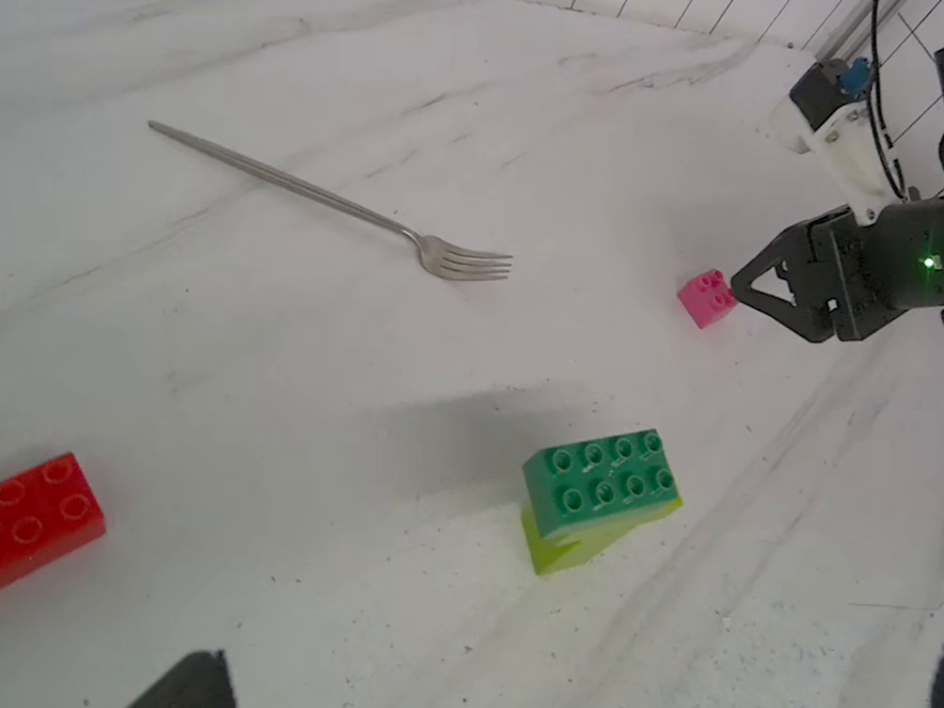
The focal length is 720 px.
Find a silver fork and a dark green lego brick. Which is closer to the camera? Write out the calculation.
Silver fork: at (470, 267), depth ≈ 45.8 cm
Dark green lego brick: at (598, 481), depth ≈ 31.4 cm
Compare the depths: 31.4 < 45.8
Answer: dark green lego brick
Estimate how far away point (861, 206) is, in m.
0.410
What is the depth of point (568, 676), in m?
0.354
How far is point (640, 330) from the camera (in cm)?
49.8
